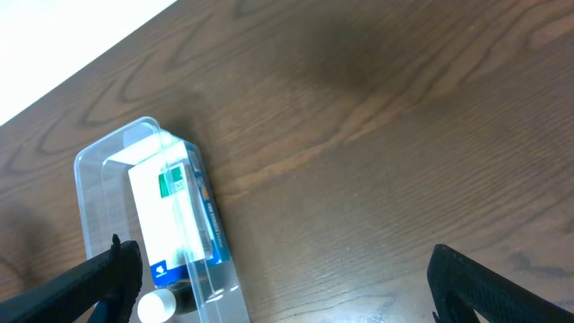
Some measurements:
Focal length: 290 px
Comparing the surface at (264,152) and the surface at (26,275), the smaller distance from the camera belongs to the surface at (264,152).
Comparing the surface at (498,213) and the surface at (279,160), the smaller distance from the camera belongs to the surface at (498,213).
Measured in 3D, the distance from the surface at (264,152) to the surface at (279,160) is 2.5 centimeters.
The distance from the camera to the surface at (327,170) comes out to 36.0 centimeters.
In this image, the depth of the surface at (387,263) is roughly 32.4 centimeters.
